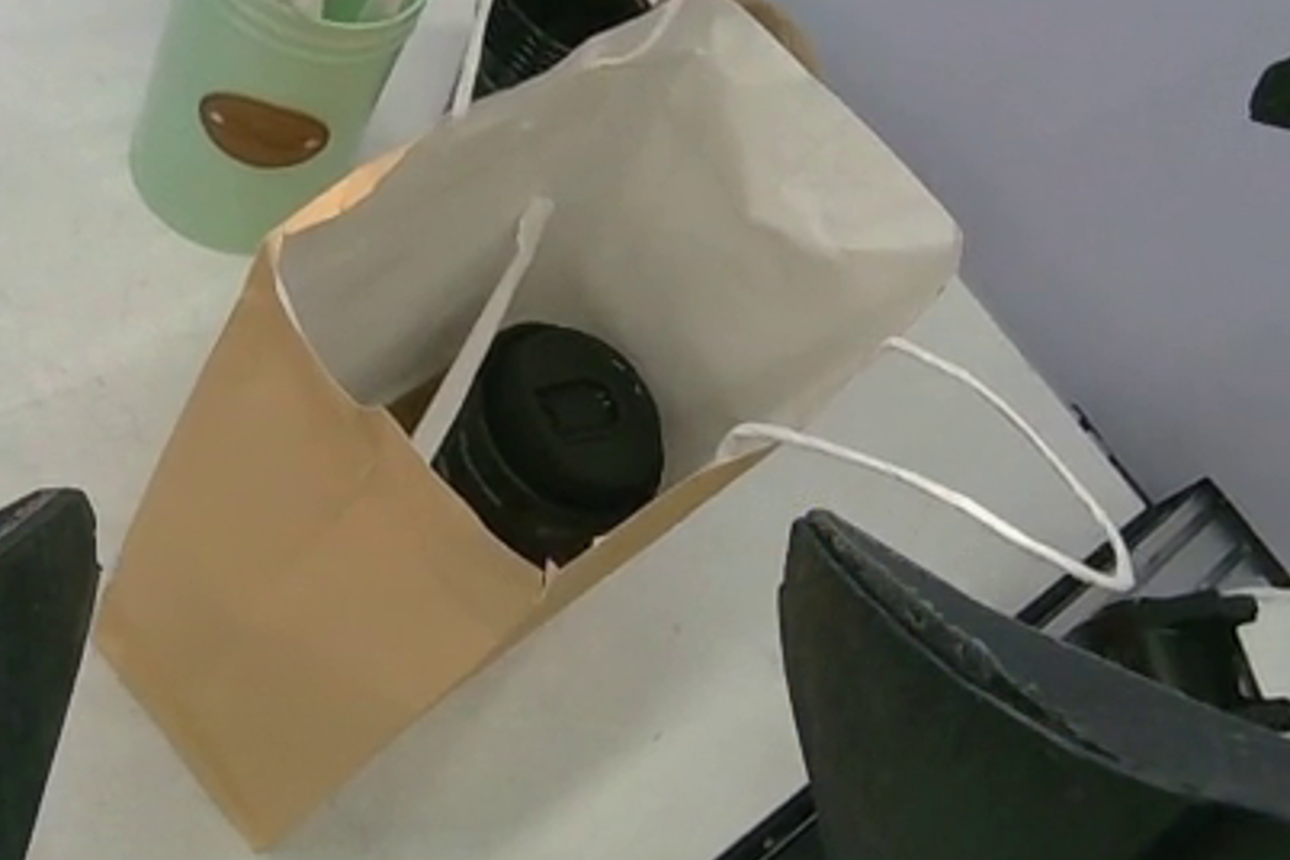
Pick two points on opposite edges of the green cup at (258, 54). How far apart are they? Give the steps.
Actual span: about 9.5 cm
Edges: (165, 30), (379, 87)
Span in the image = sqrt((379 - 165)^2 + (87 - 30)^2) = 221 px
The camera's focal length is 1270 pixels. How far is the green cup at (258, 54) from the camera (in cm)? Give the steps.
Depth = focal length * actual span / span in the image = 1270 * 9.5 / 221 = 54.6 cm
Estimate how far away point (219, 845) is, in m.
0.477
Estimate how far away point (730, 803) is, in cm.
57.3
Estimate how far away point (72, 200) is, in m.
0.605
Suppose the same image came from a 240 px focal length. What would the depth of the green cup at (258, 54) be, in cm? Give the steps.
Depth = focal length * actual span / span in the image = 240 * 9.5 / 221 = 10.3 cm
